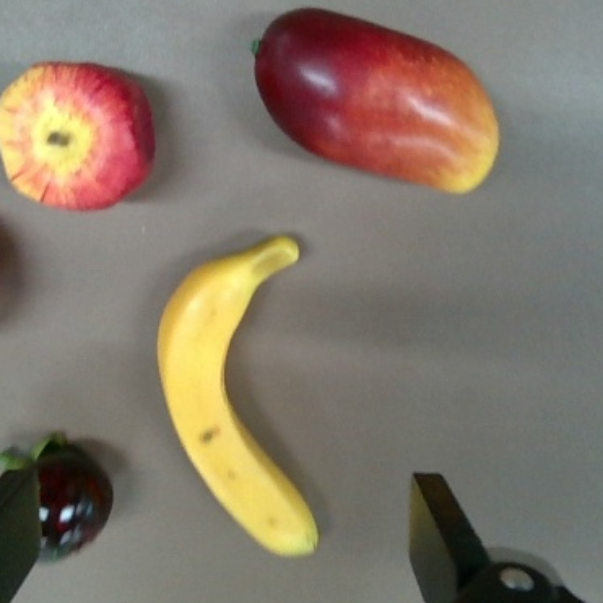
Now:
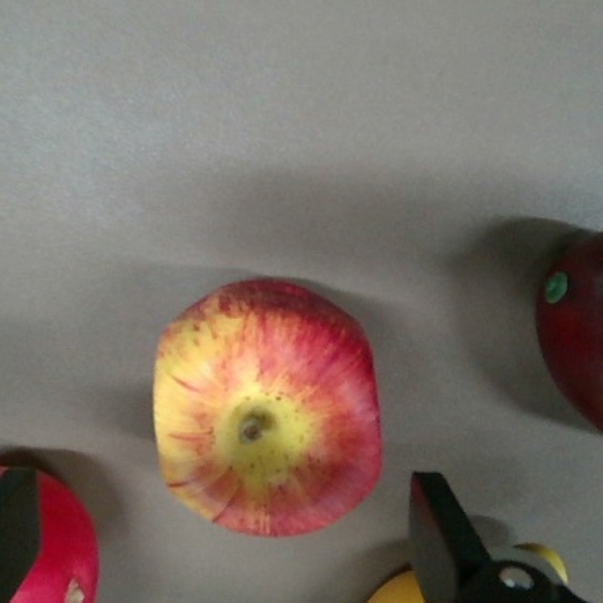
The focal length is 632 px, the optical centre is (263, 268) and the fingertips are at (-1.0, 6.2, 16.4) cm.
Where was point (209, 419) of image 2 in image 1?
[27, 130]
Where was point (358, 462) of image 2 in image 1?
[121, 153]
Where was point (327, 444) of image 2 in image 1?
[100, 143]
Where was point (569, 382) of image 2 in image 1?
[273, 113]
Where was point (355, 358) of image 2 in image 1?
[113, 89]
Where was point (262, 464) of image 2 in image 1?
[66, 160]
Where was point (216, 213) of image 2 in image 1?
[50, 23]
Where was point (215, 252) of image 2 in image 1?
[53, 52]
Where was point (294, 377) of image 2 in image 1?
[76, 101]
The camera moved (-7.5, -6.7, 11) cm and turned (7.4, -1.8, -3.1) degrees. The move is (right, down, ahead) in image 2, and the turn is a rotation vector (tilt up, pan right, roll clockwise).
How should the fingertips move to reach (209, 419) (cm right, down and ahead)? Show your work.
Match in image 1: (27, 130)
Lens distortion: small
Without the rotation = (27, 130) rotated by (-7.4, 1.8, 3.1) degrees = (59, 203)
Disparity in y = 203 − 419 = -216 px
Pixels from centre = 203 − 268 = -65 px
Depth = (focal length × move down − pixels from centre × move ahead) ÷ disparity = (632 × (-6.7) − (-65) × 11) ÷ (-216) = (-4234.4 − (-715)) ÷ (-216) = -3519.4 ÷ (-216) = 16.3 cm
Right of the camera = (x − centre x) × depth ÷ focal length = (209 − 263) × 16.3 ÷ 632 = -1.4 cm
Down from the camera = (y − centre y) × depth ÷ focal length = (419 − 268) × 16.3 ÷ 632 = 3.9 cm
From the fingertips = (right, down, depth) − fingertips = (-1.4, 3.9, 16.3) − (-1.0, 6.2, 16.4) = (-0.4, -2.3, -0.1) cm
Would the fingertips close on that exact spot? no
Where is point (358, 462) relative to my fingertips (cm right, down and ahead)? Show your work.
Match in image 1: (121, 153)
Lens distortion: small
Without the rotation = (121, 153) rotated by (-7.4, 1.8, 3.1) degrees = (148, 229)
Disparity in y = 229 − 462 = -233 px
Pixels from centre = 229 − 268 = -39 px
Depth = (focal length × move down − pixels from centre × move ahead) ÷ disparity = (632 × (-6.7) − (-39) × 11) ÷ (-233) = (-4234.4 − (-429)) ÷ (-233) = -3805.4 ÷ (-233) = 16.3 cm
Right of the camera = (x − centre x) × depth ÷ focal length = (358 − 263) × 16.3 ÷ 632 = 2.5 cm
Down from the camera = (y − centre y) × depth ÷ focal length = (462 − 268) × 16.3 ÷ 632 = 5.0 cm
From the fingertips = (right, down, depth) − fingertips = (2.5, 5.0, 16.3) − (-1.0, 6.2, 16.4) = (3.5, -1.2, -0.1) cm
Would the fingertips close on that exact spot? maybe
